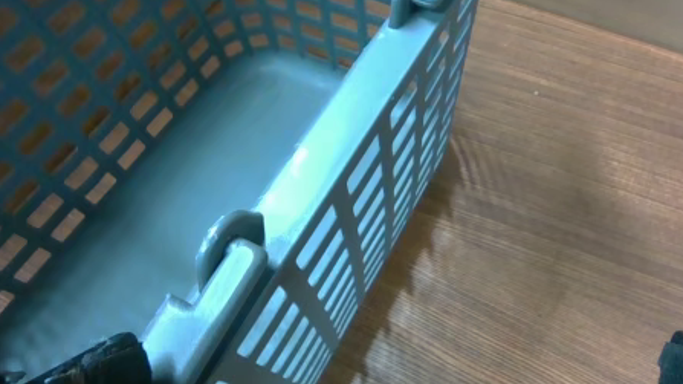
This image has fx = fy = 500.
To aim the arm at the grey plastic lattice basket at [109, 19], jog it 21 centimeters left and 3 centimeters up.
In the gripper's forward direction, the gap from the tips to the grey plastic lattice basket measures 29 centimeters.
